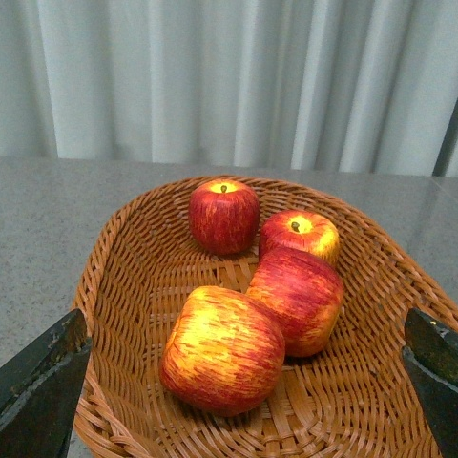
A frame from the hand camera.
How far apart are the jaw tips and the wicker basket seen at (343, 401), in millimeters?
178 mm
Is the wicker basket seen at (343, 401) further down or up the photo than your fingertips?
down
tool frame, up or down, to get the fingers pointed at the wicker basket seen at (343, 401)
down
